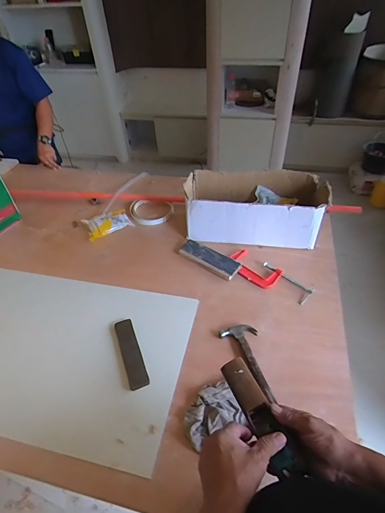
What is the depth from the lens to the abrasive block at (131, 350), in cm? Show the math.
Opposite edges: (121, 320), (141, 388)
True size across the view: about 18.4 cm
Size in the image = sqrt((141 - 121)^2 + (388 - 320)^2) = 71 px
Focal length: about 310 px
Depth = focal length * true size / size in the image = 310 * 18.4 / 71 = 80.3 cm
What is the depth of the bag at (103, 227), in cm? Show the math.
Opposite edges: (89, 239), (132, 222)
True size across the view: about 17.9 cm
Size in the image = sqrt((132 - 89)^2 + (239 - 222)^2) = 46 px
Depth = focal length * true size / size in the image = 310 * 17.9 / 46 = 120.6 cm
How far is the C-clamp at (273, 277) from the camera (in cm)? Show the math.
Opposite edges: (231, 255), (306, 300)
True size across the view: about 27.2 cm
Size in the image = sqrt((306 - 231)^2 + (300 - 255)^2) = 87 px
Depth = focal length * true size / size in the image = 310 * 27.2 / 87 = 96.9 cm
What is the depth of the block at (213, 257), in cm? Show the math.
Opposite edges: (182, 246), (237, 273)
True size across the view: about 20.4 cm
Size in the image = sqrt((237 - 182)^2 + (273 - 246)^2) = 61 px
Depth = focal length * true size / size in the image = 310 * 20.4 / 61 = 103.7 cm
